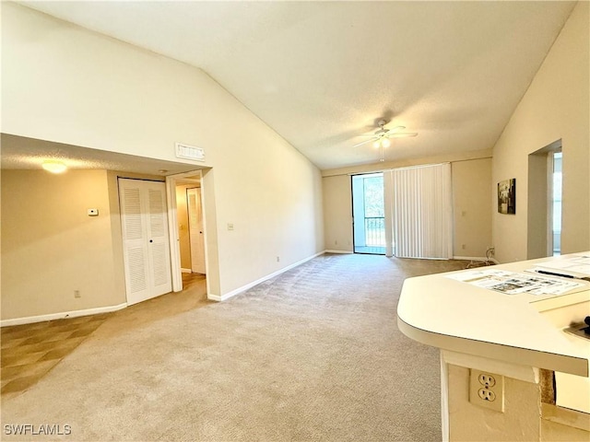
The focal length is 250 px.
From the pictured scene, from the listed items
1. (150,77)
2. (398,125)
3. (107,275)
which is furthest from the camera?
(398,125)

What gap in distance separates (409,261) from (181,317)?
16.4 ft

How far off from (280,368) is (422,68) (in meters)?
3.71

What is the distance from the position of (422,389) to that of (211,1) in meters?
3.74

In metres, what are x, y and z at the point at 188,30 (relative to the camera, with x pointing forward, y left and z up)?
(2.68, 1.15, 2.05)

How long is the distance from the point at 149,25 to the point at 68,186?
2.48 metres

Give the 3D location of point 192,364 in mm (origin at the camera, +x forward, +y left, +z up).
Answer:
(2281, 944, -1317)

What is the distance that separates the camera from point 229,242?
13.0ft

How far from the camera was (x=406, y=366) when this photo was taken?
6.97 ft

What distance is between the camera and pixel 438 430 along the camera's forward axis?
1.50 meters

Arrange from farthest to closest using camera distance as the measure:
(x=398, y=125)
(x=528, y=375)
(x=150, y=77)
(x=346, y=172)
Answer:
(x=346, y=172)
(x=398, y=125)
(x=150, y=77)
(x=528, y=375)

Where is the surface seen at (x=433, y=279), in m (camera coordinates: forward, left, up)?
(1.15, -0.64, -0.27)

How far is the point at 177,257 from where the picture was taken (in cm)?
445

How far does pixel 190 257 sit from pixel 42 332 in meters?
2.85

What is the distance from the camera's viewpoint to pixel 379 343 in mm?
2471

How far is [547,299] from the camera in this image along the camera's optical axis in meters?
0.88

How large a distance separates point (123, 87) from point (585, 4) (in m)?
4.34

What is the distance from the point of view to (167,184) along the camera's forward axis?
14.4 ft

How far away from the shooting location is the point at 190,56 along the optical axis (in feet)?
10.4

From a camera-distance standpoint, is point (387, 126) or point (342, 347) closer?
point (342, 347)

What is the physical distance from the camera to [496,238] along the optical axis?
520 centimetres

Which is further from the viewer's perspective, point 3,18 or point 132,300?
point 132,300

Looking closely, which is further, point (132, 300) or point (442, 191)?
point (442, 191)
